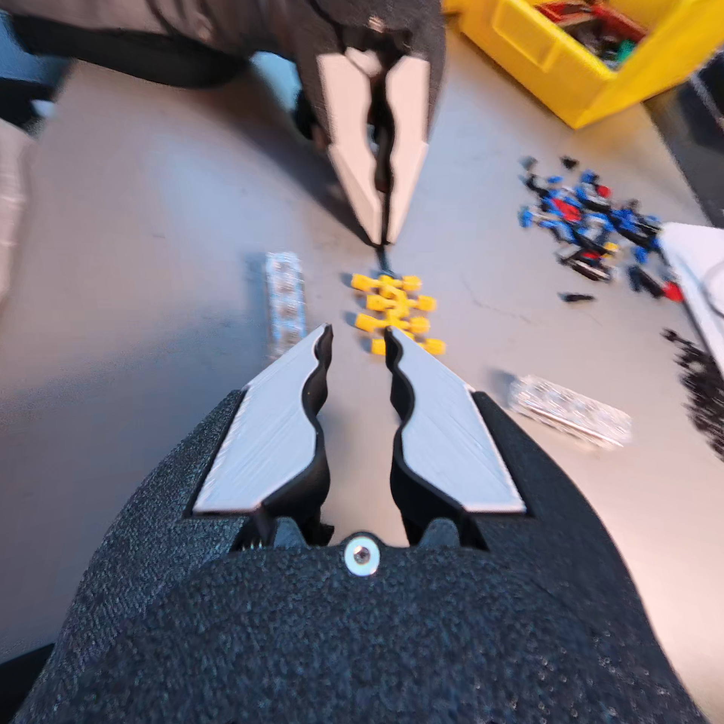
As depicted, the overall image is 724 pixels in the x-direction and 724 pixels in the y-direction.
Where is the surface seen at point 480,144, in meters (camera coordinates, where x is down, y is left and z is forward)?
(-0.207, -0.112, 0.289)

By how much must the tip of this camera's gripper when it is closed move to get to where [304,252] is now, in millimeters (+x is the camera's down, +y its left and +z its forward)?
(-63, 41, 60)

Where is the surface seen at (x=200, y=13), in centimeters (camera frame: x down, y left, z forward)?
(-25.3, 11.7, 22.0)

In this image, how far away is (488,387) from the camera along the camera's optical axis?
0.652ft

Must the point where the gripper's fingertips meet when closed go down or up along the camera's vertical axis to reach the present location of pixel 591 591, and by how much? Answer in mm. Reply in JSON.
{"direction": "down", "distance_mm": 53}

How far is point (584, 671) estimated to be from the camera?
40 millimetres

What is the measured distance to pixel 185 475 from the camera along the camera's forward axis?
0.069m

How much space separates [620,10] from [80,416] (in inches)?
29.97

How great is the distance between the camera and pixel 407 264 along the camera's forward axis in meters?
0.224

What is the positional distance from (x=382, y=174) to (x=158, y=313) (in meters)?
0.180

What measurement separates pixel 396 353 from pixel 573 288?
0.671 ft

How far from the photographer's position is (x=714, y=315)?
25.1 cm

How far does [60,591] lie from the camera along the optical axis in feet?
0.427

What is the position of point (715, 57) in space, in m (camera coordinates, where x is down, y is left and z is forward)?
(-0.417, -0.484, 0.416)

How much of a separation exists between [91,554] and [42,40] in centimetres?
37.0

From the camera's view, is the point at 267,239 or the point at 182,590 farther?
the point at 267,239

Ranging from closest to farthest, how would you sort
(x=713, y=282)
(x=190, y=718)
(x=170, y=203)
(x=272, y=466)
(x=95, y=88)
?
(x=190, y=718), (x=272, y=466), (x=170, y=203), (x=95, y=88), (x=713, y=282)

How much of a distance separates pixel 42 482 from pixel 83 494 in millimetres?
20

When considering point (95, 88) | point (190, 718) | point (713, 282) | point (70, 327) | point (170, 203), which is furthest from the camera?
point (713, 282)

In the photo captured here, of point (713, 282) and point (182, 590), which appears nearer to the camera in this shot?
point (182, 590)

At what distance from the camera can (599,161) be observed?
0.311 m

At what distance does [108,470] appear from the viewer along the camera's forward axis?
5.84 inches

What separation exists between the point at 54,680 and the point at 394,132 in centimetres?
24.9

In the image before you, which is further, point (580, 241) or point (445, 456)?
point (580, 241)

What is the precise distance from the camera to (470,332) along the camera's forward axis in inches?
8.33

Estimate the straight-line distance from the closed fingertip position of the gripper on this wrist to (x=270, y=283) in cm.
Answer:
7.0

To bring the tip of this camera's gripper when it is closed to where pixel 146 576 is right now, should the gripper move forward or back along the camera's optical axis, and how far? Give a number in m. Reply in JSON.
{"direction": "back", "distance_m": 0.100}
